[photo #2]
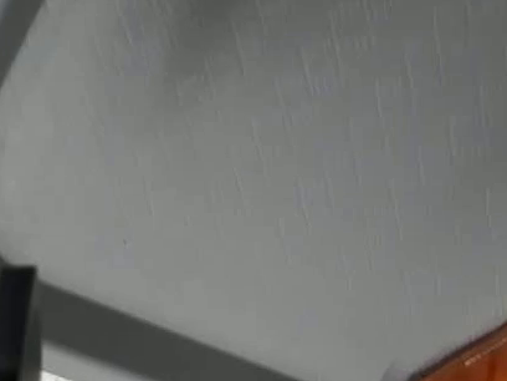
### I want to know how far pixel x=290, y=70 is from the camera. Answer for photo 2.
238 millimeters

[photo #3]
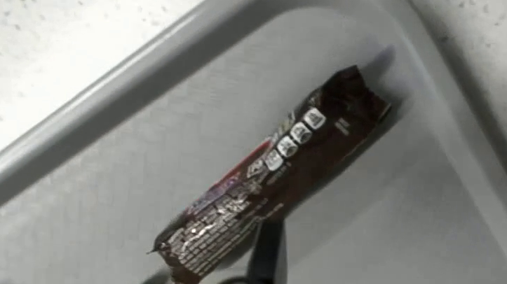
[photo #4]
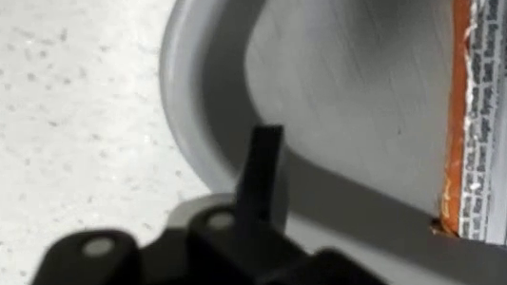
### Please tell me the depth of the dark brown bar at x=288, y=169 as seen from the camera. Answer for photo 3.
220 millimeters

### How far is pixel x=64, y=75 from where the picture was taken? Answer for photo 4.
218 millimeters

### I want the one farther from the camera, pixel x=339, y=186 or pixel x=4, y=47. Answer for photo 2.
pixel x=339, y=186

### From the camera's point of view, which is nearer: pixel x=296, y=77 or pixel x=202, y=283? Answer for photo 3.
pixel x=296, y=77

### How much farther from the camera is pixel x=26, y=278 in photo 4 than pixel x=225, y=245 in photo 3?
44 millimeters

